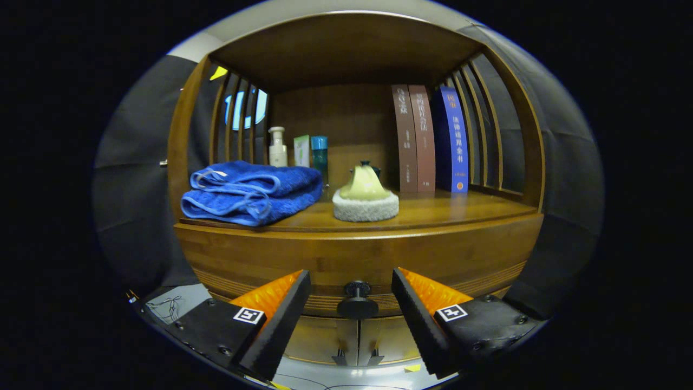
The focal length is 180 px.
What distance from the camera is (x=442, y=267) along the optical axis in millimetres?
145

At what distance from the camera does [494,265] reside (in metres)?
0.143

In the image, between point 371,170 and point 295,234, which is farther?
point 371,170

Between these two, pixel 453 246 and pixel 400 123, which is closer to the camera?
pixel 453 246

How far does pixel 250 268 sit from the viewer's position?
0.506 feet

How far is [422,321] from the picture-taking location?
0.214 ft

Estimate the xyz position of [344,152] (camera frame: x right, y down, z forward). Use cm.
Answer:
(-1.7, -16.2, 48.5)

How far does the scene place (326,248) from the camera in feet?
0.477

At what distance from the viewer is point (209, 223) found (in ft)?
0.552

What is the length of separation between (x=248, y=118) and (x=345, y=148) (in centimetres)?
29.2

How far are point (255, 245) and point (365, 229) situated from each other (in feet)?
0.355

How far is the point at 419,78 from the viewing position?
1.201 feet

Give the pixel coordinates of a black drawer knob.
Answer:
[357, 301]

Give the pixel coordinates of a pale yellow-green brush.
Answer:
(365, 187)

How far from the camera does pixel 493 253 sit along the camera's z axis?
0.141 m

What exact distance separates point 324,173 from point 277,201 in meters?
0.234

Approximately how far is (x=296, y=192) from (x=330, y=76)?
1.389 feet

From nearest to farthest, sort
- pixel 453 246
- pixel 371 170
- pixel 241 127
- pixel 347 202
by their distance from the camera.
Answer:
pixel 453 246 < pixel 347 202 < pixel 371 170 < pixel 241 127

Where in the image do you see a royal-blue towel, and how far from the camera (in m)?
[252,194], 0.173 m

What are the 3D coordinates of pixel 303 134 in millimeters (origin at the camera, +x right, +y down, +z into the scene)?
(-140, -229, 476)
